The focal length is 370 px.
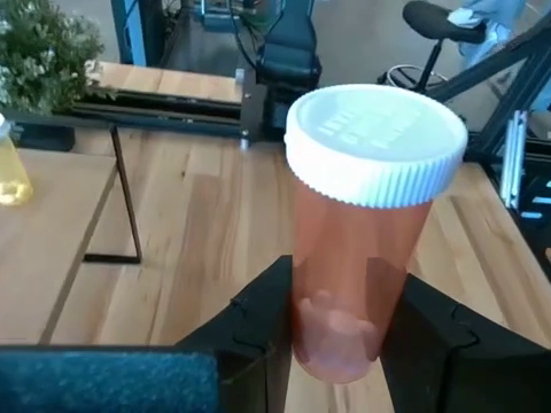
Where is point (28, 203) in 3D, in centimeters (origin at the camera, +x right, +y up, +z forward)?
(-17.2, 0.2, 27.2)

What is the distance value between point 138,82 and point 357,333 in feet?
2.21

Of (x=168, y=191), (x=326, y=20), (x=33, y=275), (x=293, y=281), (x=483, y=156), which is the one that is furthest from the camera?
(x=326, y=20)

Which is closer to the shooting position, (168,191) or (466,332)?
(466,332)

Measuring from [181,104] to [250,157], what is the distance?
14.7 cm

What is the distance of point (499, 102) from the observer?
0.57 meters

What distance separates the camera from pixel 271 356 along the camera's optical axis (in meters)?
0.06

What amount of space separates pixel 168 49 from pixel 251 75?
1.72 meters

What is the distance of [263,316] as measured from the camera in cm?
6.9

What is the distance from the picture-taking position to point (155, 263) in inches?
16.59

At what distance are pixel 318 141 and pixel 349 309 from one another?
3.5cm

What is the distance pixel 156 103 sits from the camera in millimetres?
597

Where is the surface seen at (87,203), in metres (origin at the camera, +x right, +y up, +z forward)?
(-0.135, 0.002, 0.279)

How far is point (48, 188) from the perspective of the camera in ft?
0.93

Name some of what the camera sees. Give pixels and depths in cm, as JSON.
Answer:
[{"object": "red-orange medicine bottle", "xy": [343, 264], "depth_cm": 6.5}]

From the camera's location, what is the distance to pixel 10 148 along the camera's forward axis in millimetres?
259

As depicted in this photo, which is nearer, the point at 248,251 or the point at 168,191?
the point at 248,251

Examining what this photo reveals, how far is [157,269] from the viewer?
0.42m
